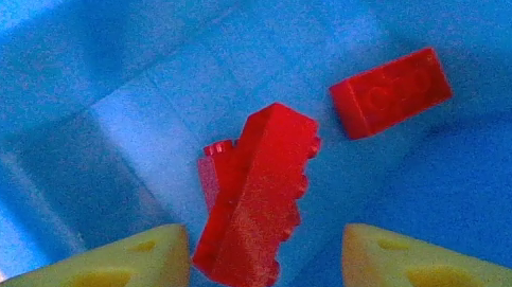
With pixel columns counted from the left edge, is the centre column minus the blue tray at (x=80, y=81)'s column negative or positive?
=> positive
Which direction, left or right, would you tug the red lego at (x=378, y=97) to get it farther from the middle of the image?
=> right
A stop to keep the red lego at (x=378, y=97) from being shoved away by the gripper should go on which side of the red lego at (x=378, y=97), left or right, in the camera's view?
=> right
